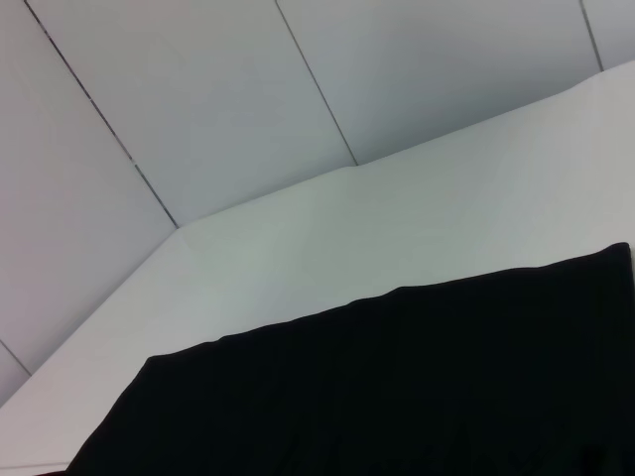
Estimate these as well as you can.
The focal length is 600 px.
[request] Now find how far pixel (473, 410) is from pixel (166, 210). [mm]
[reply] 893mm
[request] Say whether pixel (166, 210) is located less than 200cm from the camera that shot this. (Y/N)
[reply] Y
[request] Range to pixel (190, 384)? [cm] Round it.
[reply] 62cm
